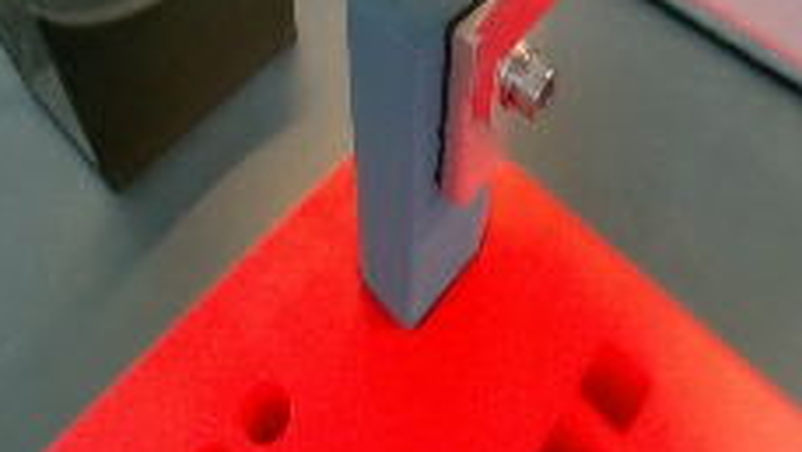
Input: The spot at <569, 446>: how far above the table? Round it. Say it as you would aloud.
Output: four centimetres
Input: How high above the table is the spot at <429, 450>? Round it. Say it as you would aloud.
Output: five centimetres
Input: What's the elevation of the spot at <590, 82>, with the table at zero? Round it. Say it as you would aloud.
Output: zero centimetres
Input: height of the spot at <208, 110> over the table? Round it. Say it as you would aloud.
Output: zero centimetres
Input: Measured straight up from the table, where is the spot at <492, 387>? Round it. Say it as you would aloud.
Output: five centimetres
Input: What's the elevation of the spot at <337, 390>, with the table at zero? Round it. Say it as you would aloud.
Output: five centimetres
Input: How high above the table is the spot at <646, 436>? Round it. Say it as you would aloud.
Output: five centimetres
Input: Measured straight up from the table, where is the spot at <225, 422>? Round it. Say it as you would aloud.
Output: five centimetres
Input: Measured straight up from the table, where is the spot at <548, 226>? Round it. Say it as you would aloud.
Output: five centimetres
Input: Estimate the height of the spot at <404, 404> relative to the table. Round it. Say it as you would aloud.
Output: five centimetres
